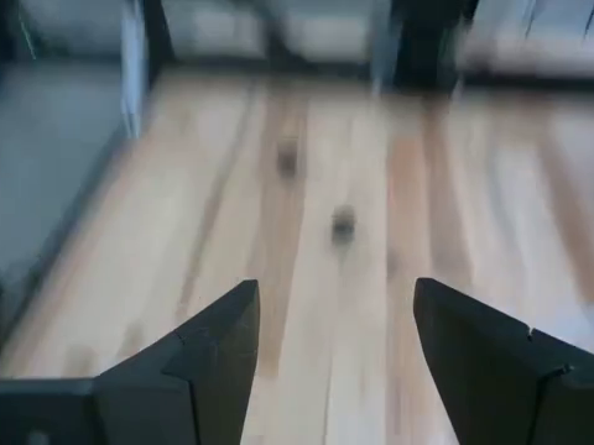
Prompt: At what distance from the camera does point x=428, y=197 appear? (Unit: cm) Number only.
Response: 44.2

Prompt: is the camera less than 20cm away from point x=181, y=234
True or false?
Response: False

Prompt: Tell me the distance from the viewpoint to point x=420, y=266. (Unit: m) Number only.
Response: 0.387

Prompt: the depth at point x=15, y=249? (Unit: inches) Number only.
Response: 16.3

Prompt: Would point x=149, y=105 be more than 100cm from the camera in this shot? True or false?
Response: False

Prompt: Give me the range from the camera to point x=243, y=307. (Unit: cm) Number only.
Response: 8.6

